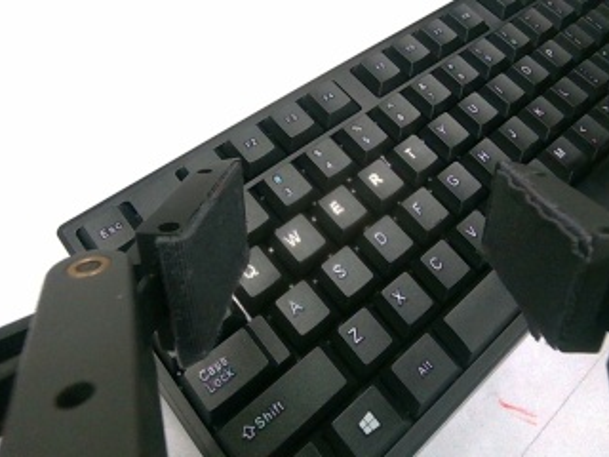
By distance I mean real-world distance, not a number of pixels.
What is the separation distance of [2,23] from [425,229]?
217 millimetres

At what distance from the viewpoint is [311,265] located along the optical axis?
13.9 cm

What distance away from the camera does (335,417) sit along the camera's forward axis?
11.9 cm

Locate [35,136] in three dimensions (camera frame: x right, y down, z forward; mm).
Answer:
(-110, -38, 179)

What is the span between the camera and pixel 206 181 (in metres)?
0.096

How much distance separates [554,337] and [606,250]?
2.0cm

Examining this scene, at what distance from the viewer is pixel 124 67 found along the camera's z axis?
197 millimetres

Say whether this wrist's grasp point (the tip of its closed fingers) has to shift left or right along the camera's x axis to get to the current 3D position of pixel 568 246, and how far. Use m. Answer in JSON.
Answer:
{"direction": "right", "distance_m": 0.033}

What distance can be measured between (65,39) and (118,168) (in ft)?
0.266

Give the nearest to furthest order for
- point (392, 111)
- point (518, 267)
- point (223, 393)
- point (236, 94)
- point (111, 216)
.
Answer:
1. point (518, 267)
2. point (223, 393)
3. point (111, 216)
4. point (392, 111)
5. point (236, 94)

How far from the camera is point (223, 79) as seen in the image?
19.6 cm

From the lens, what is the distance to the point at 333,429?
4.61 inches

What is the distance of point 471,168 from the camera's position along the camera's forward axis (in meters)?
0.157

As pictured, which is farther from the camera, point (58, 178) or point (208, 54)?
point (208, 54)

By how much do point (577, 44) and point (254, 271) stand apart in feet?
0.604

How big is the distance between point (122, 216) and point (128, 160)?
0.042 metres

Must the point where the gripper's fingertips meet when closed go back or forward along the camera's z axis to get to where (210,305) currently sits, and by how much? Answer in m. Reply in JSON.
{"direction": "back", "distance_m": 0.020}

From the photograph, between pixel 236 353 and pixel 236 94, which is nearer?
pixel 236 353

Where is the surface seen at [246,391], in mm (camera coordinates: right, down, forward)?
(-17, 48, 122)

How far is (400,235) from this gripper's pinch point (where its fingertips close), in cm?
4.0

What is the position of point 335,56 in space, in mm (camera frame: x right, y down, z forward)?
(16, -86, 205)

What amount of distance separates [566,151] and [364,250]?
96 mm

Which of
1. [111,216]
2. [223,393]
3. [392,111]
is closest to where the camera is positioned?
[223,393]

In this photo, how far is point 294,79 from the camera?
19.7 centimetres

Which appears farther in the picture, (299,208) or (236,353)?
(299,208)

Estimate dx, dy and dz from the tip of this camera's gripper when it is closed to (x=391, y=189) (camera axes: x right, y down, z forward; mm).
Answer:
(18, -10, 42)

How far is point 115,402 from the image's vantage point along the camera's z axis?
5.1 centimetres
